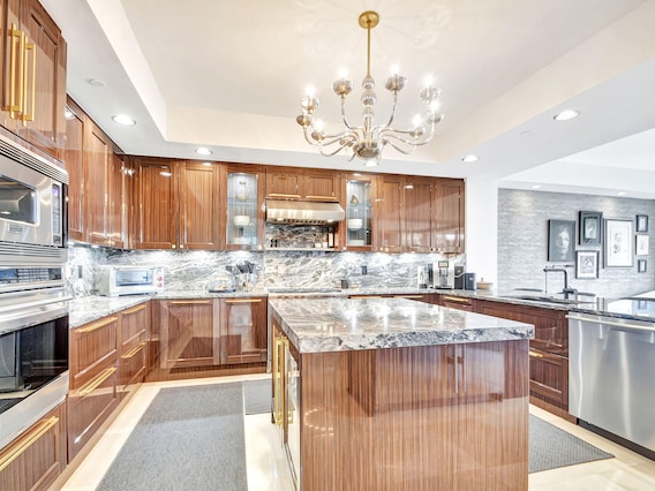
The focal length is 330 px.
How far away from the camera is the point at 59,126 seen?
175 centimetres

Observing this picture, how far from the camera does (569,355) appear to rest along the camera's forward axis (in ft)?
9.11

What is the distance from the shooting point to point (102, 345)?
2331 millimetres

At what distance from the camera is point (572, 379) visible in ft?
9.01

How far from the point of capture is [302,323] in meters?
1.59

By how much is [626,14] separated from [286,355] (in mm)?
2906

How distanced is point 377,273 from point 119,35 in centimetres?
388

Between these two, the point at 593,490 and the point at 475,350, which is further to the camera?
the point at 593,490

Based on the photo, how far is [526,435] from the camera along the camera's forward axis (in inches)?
64.7

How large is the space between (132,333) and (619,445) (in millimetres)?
3983

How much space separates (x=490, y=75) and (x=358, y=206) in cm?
220

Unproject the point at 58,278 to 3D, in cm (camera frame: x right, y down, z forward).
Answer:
(-136, 17, 165)

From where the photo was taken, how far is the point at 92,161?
9.20ft

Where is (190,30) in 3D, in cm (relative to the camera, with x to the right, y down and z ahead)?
(-92, -144, 221)

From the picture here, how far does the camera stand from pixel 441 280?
485 centimetres

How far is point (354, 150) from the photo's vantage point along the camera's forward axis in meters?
2.14

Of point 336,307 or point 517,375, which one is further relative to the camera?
point 336,307

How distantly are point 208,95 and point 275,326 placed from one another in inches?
88.6

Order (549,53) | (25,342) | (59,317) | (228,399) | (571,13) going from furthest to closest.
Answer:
(228,399) → (549,53) → (571,13) → (59,317) → (25,342)

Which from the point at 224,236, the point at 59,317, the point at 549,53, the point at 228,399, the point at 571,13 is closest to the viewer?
the point at 59,317

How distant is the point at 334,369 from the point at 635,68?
2499 millimetres

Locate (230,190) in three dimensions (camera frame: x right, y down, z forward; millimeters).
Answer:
(-1211, -679, 4108)

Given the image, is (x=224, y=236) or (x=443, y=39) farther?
(x=224, y=236)
